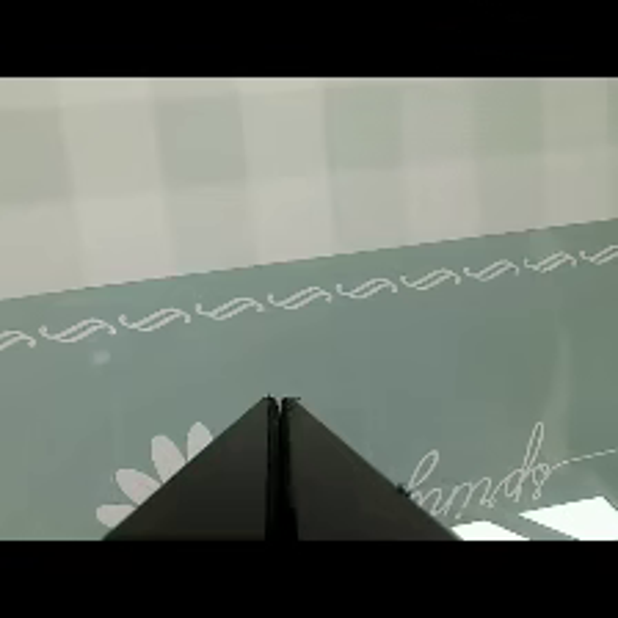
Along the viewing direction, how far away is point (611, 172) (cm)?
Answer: 36.2 cm
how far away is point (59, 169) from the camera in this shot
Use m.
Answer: 0.291 m
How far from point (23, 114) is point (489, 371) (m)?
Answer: 0.262 m
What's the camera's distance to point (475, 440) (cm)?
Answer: 36.3 cm
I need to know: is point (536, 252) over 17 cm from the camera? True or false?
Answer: true
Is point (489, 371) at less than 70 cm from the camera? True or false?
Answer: true
